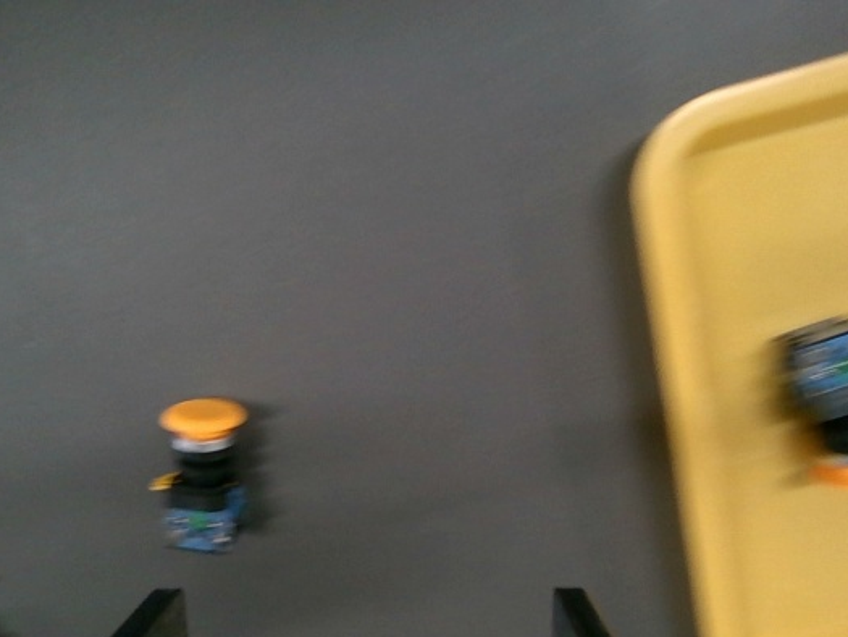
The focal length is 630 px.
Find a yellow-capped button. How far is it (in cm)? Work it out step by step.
Position in the image: (197, 419)
Endpoints: (160, 419), (246, 419)
Span in pixels = 246 - 160 = 86 px
Physical span ≈ 4.3 cm
Depth = focal length * physical span / span in pixels = 630 * 4.3 / 86 = 31.5 cm
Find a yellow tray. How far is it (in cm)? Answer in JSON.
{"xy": [772, 186], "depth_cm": 29.0}
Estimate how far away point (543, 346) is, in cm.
32.1
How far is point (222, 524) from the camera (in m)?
0.334
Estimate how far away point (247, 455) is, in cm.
34.9
